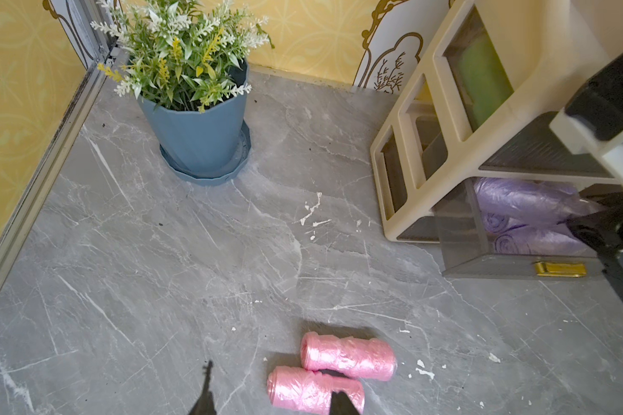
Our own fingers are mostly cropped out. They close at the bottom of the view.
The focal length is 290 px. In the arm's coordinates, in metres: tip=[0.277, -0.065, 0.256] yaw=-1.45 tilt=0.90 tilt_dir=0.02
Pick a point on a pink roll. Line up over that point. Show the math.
Pink roll: pixel (299, 389)
Going straight down, the gripper lands at: (242, 390)
Offset right in the picture ≈ 0.059 m
Offset up in the picture ≈ 0.001 m
Picture right, in the arm's axes = (cos(yaw), sin(yaw)) = (cos(-1.45), sin(-1.45)) = (0.121, -0.993)
Picture up, in the arm's axes = (-sin(yaw), cos(yaw)) = (0.993, 0.121)
Move = offset right × picture right + offset up × picture up = 0.059 × (0.121, -0.993) + 0.001 × (0.993, 0.121) = (0.008, -0.058) m
Goal = tip + move = (0.277, -0.065) + (0.008, -0.058) = (0.285, -0.123) m
Length of the move = √(0.008² + (-0.058)²) = 0.059 m
Already lined up (within 0.02 m)? 0.059 ≥ 0.02, so no
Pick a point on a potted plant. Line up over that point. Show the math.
Potted plant: pixel (189, 48)
Going straight down, the gripper lands at: (242, 390)
Offset right in the picture ≈ -0.065 m
Offset up in the picture ≈ 0.273 m
Picture right, in the arm's axes = (cos(yaw), sin(yaw)) = (cos(-1.45), sin(-1.45)) = (0.121, -0.993)
Picture up, in the arm's axes = (-sin(yaw), cos(yaw)) = (0.993, 0.121)
Move = offset right × picture right + offset up × picture up = -0.065 × (0.121, -0.993) + 0.273 × (0.993, 0.121) = (0.263, 0.098) m
Goal = tip + move = (0.277, -0.065) + (0.263, 0.098) = (0.540, 0.033) m
Length of the move = √(0.263² + 0.098²) = 0.281 m
Already lined up (within 0.02 m)? 0.281 ≥ 0.02, so no
